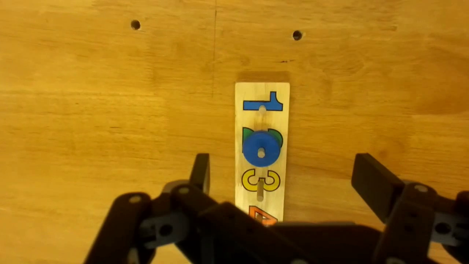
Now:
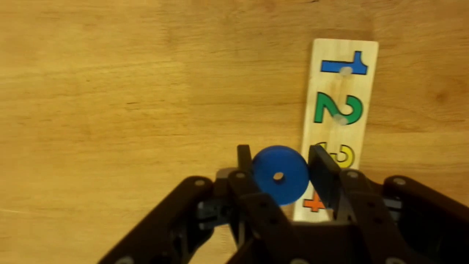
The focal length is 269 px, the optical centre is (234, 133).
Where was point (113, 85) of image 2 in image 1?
[99, 110]
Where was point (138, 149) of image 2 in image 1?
[117, 167]
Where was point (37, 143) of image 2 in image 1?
[25, 151]
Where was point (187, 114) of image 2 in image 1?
[163, 142]
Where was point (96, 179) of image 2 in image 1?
[77, 188]
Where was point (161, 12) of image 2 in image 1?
[148, 53]
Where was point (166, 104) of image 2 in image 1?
[146, 132]
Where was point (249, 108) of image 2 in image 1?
[218, 144]
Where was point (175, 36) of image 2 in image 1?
[159, 76]
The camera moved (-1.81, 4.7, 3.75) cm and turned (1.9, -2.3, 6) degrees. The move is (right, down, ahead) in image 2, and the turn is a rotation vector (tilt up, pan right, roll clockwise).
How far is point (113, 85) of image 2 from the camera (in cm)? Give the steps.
Match in image 1: (99, 110)
Lens distortion: small
Without the rotation = (99, 110) rotated by (-1.9, 2.3, -6) degrees = (111, 133)
Parallax in y = 133 - 85 = 48 px
Pixels from centre = 133 - 133 = 0 px
Depth = (focal length * move down - pixels from centre * move ahead) / parallax = (269 * 4.7 - 0 * 3.75) / 48 = (1264.3 - 0) / 48 = 1264.3 / 48 = 26.3 cm
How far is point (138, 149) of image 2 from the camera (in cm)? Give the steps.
Match in image 1: (117, 167)
Lens distortion: small
Without the rotation = (117, 167) rotated by (-1.9, 2.3, -6) degrees = (134, 187)
Parallax in y = 187 - 149 = 38 px
Pixels from centre = 187 - 133 = 54 px
Depth = (focal length * move down - pixels from centre * move ahead) / parallax = (269 * 4.7 - 54 * 3.75) / 38 = (1264.3 - 202.5) / 38 = 1061.8 / 38 = 27.9 cm
